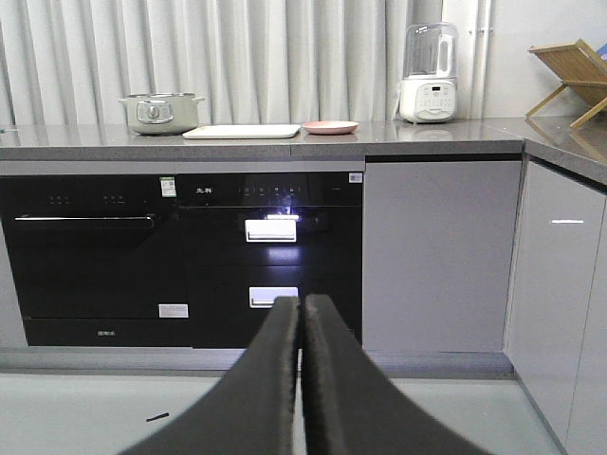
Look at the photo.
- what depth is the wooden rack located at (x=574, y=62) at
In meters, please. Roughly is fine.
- 1.63 meters
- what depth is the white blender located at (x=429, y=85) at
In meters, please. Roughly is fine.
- 1.76 meters
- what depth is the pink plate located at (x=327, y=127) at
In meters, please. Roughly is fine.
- 1.58 meters
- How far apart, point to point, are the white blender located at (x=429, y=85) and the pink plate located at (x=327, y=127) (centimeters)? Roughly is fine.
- 47 centimeters
